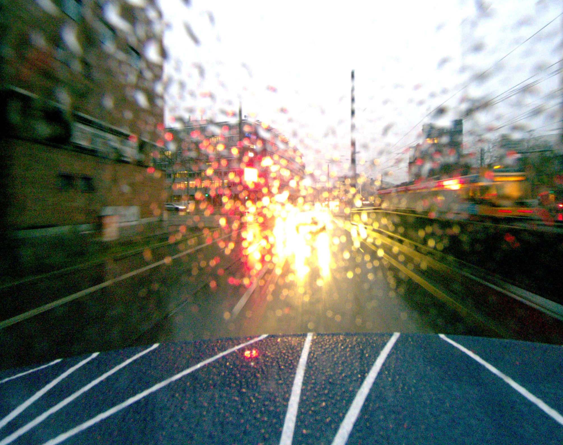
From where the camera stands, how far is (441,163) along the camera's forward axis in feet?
205

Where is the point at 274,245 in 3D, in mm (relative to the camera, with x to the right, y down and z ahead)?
(-173, 893, 10372)

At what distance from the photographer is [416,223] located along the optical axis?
582 cm

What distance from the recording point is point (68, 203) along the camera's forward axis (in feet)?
49.0

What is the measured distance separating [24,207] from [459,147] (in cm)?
7585

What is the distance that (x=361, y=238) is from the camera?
33.9ft

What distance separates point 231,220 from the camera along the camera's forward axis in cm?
2453

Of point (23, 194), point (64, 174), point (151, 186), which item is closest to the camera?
point (23, 194)

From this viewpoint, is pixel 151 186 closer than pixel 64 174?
No

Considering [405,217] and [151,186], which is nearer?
[405,217]

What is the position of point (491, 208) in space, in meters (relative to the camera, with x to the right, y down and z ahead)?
(11.14, -0.71, 12.27)

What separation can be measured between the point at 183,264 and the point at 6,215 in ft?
32.4

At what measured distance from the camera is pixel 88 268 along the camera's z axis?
7.86 metres

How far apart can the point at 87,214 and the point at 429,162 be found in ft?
232

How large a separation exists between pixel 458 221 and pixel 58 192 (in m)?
23.1

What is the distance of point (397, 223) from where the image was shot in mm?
7226

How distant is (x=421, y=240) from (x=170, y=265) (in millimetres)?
6748

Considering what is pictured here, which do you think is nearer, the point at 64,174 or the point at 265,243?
the point at 265,243

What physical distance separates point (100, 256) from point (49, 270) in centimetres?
209

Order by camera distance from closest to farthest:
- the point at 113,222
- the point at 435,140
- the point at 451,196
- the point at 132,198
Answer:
the point at 113,222, the point at 451,196, the point at 132,198, the point at 435,140

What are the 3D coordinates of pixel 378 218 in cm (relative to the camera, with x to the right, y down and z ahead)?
(376, -15, 936)

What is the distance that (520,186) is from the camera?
42.3 feet

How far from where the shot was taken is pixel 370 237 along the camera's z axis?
10.1 meters
